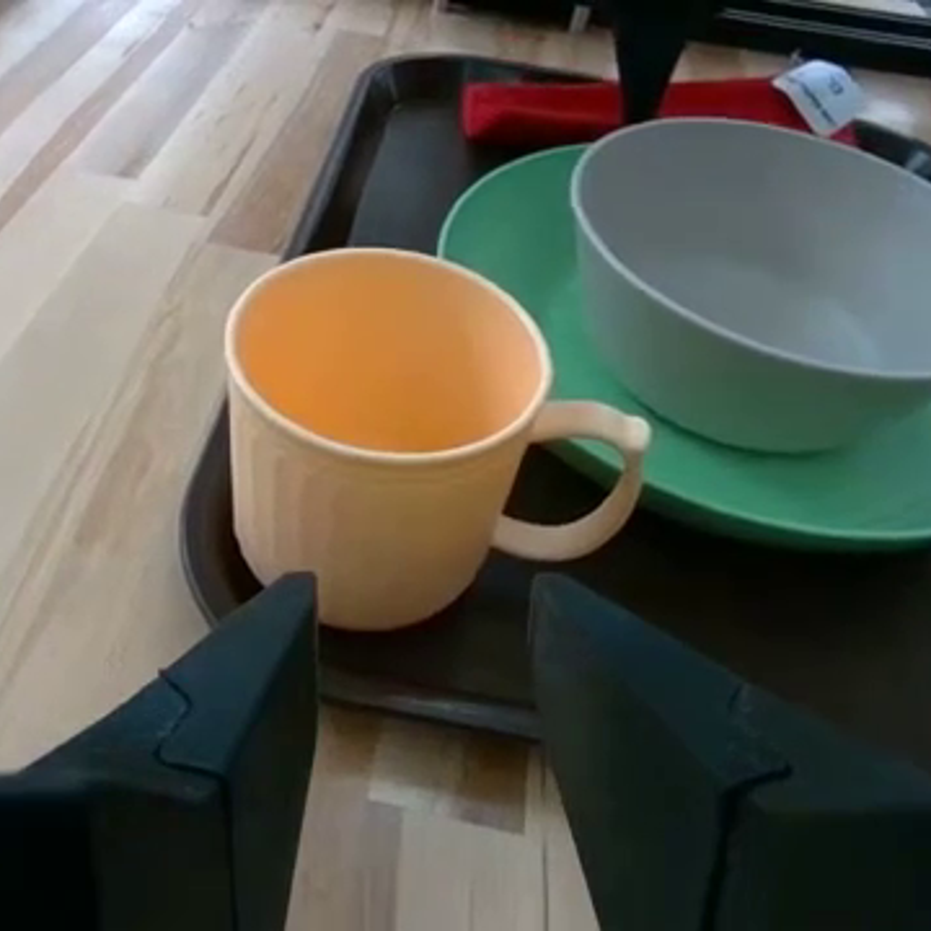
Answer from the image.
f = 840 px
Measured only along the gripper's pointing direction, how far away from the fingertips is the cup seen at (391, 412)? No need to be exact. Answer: roughly 17 cm
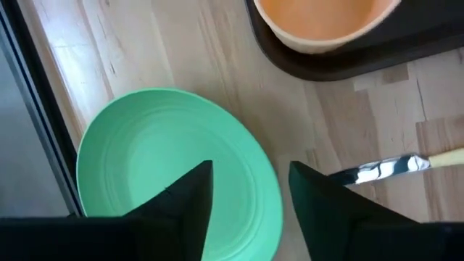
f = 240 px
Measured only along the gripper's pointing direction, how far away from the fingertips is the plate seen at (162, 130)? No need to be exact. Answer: roughly 17 cm
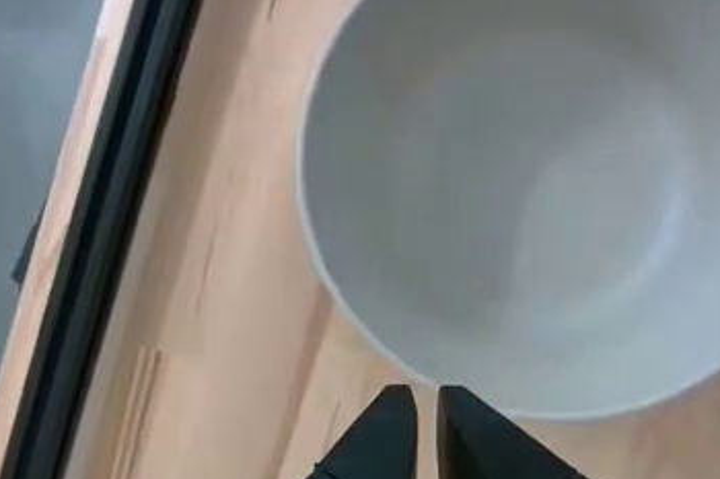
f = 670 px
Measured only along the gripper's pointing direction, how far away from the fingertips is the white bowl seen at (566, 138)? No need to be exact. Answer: roughly 18 cm
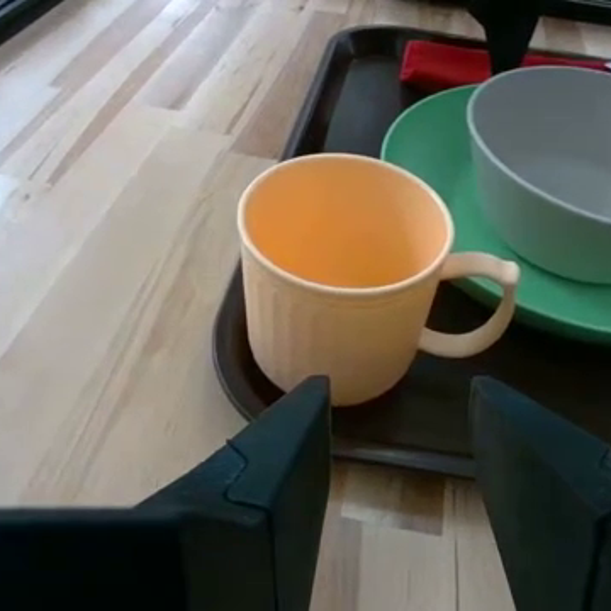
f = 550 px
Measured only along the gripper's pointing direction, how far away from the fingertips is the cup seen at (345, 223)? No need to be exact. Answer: roughly 17 cm
